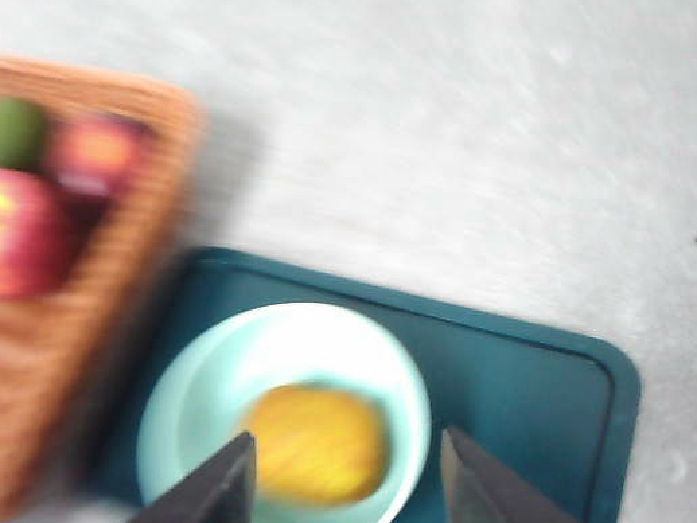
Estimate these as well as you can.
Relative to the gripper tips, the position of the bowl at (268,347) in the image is higher.
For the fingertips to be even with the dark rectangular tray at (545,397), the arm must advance 16.3 centimeters.
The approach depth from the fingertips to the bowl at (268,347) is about 17.9 centimeters.
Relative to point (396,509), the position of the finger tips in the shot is higher.
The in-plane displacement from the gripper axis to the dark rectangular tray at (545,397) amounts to 9.9 centimeters to the right and 8.1 centimeters down.
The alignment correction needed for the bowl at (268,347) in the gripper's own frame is 4.1 centimeters to the left and 6.2 centimeters down.
